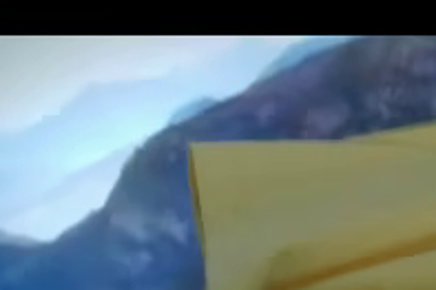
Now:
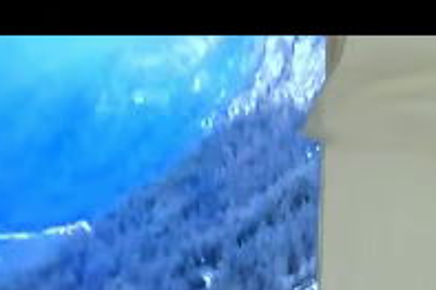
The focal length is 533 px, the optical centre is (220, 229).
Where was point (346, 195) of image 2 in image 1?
out of view
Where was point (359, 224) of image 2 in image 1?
out of view
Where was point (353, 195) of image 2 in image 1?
out of view
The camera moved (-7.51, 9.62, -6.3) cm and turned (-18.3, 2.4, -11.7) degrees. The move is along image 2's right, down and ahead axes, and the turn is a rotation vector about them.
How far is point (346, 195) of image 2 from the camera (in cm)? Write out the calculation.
In image 1: out of view, so can't triangulate
Depth by eye ~ 34.8 cm
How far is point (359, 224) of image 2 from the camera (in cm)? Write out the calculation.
In image 1: out of view, so can't triangulate
Depth by eye ~ 34.8 cm
